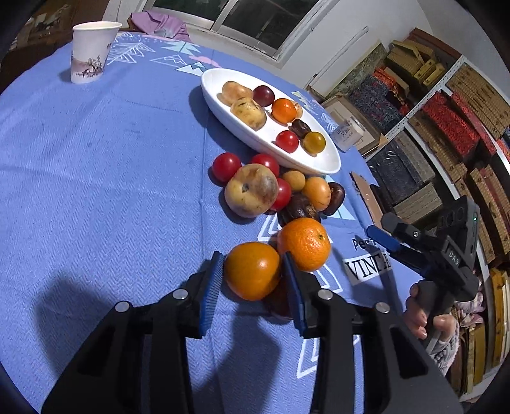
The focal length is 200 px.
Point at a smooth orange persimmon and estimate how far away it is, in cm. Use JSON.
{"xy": [252, 271], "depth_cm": 11.0}
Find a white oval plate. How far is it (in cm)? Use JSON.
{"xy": [271, 150], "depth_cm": 19.4}
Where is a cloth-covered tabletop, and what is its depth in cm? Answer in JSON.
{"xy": [95, 191], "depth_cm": 10.7}
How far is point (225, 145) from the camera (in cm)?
21.2
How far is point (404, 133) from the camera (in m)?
0.984
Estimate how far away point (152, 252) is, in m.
0.111
